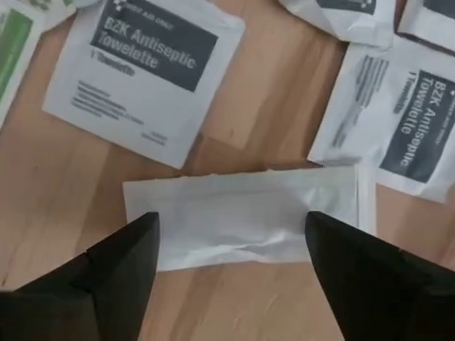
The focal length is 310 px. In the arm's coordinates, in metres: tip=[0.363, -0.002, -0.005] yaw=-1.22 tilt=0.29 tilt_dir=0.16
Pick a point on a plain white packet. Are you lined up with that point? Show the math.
Plain white packet: pixel (242, 217)
Spot straight below the gripper: (236, 221)
Error right in the picture ≈ 0.003 m
Error up in the picture ≈ 0.001 m
Picture right, in the arm's axes = (cos(yaw), sin(yaw)) = (cos(-1.22), sin(-1.22)) = (0.344, -0.939)
Picture up, in the arm's axes = (-sin(yaw), cos(yaw)) = (0.939, 0.344)
Move = error right × picture right + error up × picture up = 0.003 × (0.344, -0.939) + 0.001 × (0.939, 0.344) = (0.002, -0.002) m
New position = tip + move = (0.363, -0.002) + (0.002, -0.002) = (0.365, -0.004) m
Length of the move = √(0.002² + (-0.002)²) = 0.003 m
Lined up (within 0.02 m)? 0.003 < 0.02, so yes
